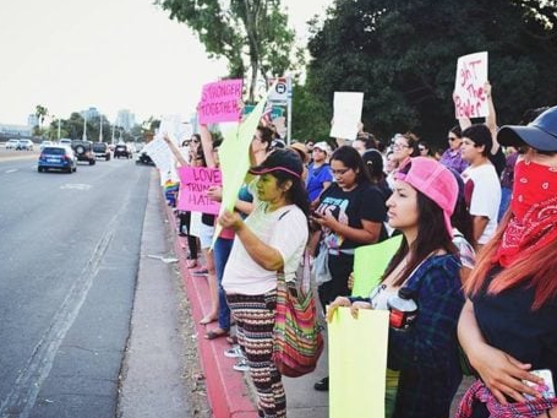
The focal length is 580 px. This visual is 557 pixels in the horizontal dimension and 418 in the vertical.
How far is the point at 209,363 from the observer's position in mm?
4939

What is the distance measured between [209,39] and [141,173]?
10472 mm

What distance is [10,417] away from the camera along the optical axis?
160 inches

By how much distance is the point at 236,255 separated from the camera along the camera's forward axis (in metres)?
3.62

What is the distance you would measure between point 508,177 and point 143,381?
362 cm

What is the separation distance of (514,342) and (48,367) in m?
4.47

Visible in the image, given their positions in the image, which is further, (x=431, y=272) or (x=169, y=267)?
(x=169, y=267)

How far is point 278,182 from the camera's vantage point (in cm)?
349

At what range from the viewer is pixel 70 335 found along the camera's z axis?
19.2ft

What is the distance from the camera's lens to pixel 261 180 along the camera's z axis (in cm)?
352

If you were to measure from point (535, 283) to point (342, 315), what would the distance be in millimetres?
881

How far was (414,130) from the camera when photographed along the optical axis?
21103 millimetres

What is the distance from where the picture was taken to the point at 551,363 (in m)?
1.46

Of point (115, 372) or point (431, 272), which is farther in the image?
point (115, 372)

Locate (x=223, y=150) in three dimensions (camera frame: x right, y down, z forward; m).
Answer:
(-0.31, -0.34, 3.35)

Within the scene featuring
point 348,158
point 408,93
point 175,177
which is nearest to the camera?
point 348,158

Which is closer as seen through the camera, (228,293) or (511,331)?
(511,331)

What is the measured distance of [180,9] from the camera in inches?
1249

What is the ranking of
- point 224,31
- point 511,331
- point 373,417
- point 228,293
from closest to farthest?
point 511,331 < point 373,417 < point 228,293 < point 224,31

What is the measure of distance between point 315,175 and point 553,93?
13.7 metres

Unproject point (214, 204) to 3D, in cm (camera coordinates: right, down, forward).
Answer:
(-54, -4, 500)

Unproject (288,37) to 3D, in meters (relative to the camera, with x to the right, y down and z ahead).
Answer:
(0.57, -9.69, 32.65)

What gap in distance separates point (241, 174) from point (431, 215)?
957 mm
